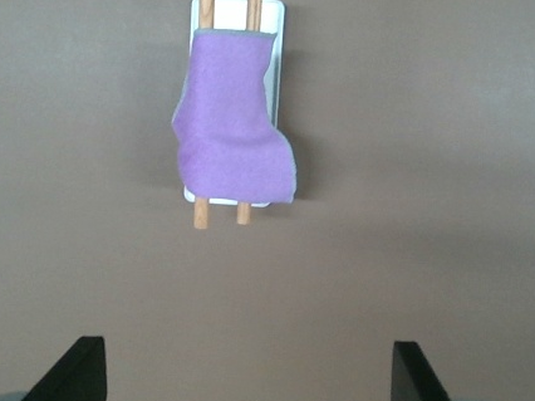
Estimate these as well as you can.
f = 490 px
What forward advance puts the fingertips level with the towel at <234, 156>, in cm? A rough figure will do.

The towel at <234, 156>: 30 centimeters.

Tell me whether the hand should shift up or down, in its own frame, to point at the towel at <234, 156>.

Move the gripper up.

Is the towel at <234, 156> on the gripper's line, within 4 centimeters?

No.

